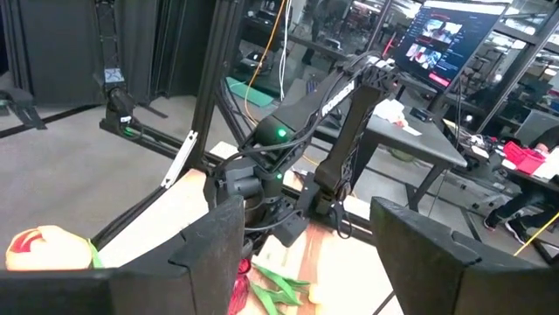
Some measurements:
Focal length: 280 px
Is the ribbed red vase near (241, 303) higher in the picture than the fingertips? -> No
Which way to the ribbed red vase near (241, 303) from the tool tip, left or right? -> Left
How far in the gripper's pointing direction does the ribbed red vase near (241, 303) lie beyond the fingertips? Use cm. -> Approx. 25.4 centimetres
